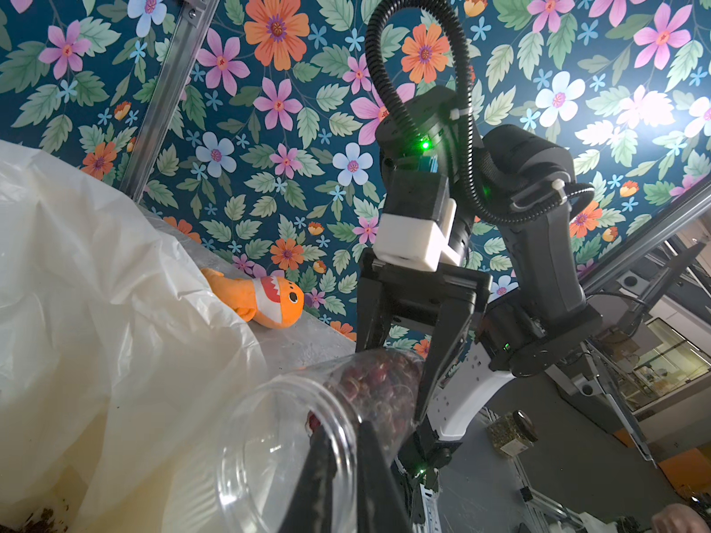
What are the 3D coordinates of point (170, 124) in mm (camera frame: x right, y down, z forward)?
(-383, -276, 609)

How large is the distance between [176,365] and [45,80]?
16.48 inches

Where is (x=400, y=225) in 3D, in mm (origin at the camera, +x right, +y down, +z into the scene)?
(21, -18, 146)

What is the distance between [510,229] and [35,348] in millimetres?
386

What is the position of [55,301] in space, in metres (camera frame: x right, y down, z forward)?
(-0.202, 0.022, 0.195)

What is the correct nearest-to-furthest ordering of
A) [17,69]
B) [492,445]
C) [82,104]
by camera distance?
[17,69] < [82,104] < [492,445]

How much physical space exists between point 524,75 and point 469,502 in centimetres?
86.6

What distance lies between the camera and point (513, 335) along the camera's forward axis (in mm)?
402

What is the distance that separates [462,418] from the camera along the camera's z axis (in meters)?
0.504

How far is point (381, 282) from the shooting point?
21.5 centimetres

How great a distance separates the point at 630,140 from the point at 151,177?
3.395 ft

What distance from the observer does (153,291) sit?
0.594 ft

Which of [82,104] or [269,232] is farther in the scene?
[269,232]

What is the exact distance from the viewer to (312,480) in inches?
2.52

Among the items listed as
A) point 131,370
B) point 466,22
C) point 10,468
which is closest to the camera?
point 131,370

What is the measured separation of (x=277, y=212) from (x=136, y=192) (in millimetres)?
303

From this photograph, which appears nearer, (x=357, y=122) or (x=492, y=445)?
(x=357, y=122)

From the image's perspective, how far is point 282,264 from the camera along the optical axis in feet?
2.533

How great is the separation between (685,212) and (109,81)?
113.5 centimetres

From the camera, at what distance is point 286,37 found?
0.543 meters

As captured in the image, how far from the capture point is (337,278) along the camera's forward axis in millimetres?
794

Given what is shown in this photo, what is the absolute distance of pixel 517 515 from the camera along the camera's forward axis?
775mm

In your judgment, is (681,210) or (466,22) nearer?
(466,22)
